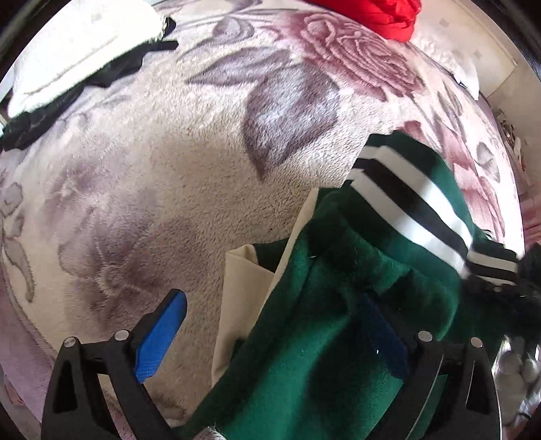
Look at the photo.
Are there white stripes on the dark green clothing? Yes, the dark green clothing has white stripes.
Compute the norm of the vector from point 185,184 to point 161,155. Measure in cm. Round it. 5cm.
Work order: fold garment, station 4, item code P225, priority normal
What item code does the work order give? The work order gives the item code P225.
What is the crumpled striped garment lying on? It is lying on a fuzzy fabric with a flower pattern.
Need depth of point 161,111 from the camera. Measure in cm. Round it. 22cm.
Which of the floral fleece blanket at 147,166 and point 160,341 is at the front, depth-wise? Point 160,341.
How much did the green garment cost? The photo doesn't show what the garment cost, so I can't tell.
